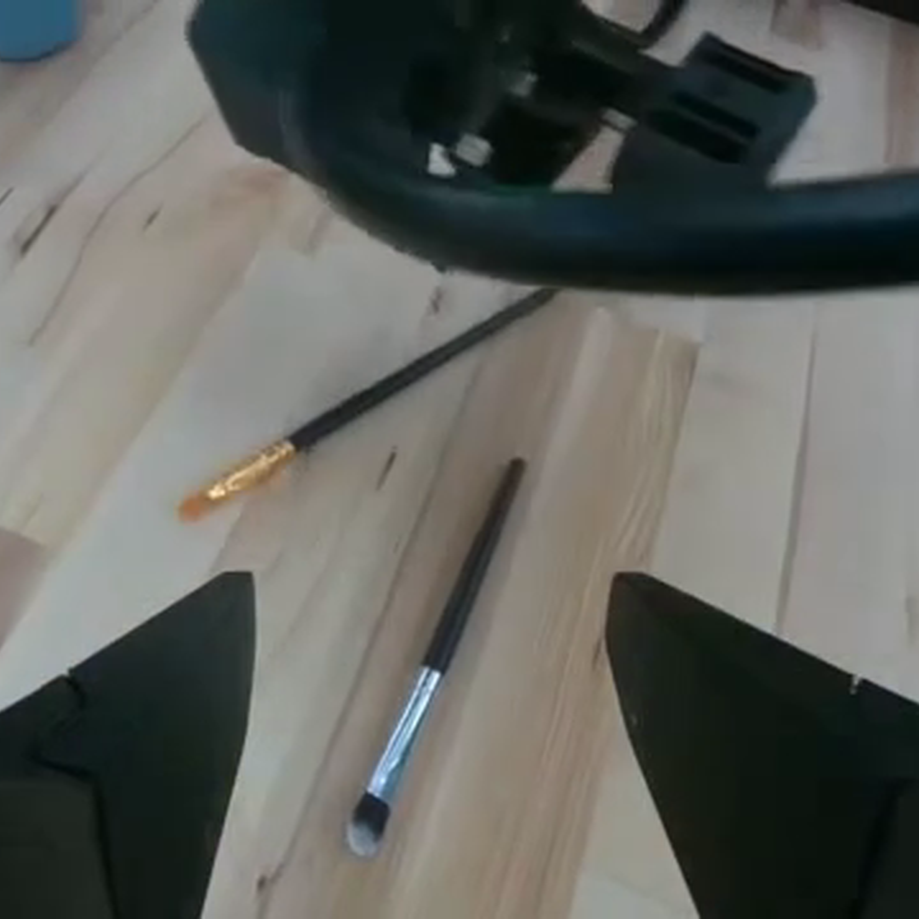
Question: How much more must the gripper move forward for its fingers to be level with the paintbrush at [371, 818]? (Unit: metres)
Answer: 0.082 m

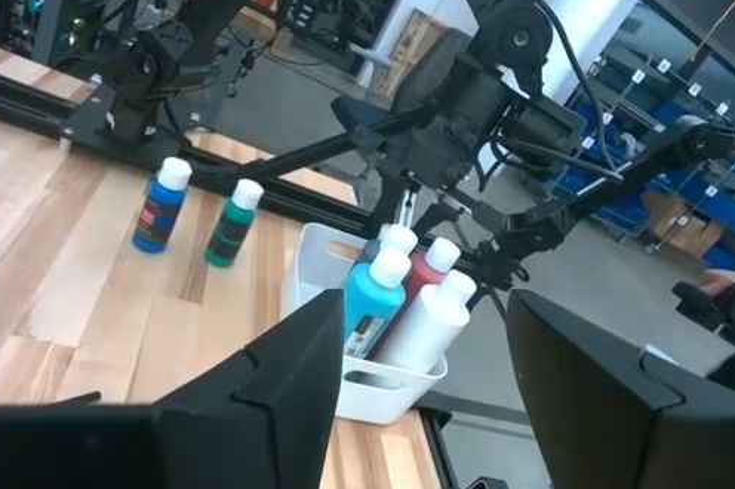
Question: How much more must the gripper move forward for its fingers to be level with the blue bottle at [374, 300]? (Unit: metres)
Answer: 0.237 m

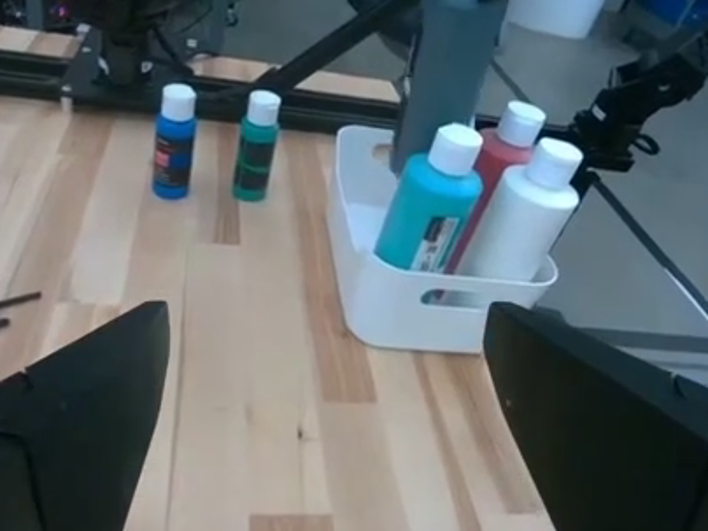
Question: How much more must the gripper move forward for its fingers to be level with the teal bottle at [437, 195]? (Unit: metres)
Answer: 0.231 m

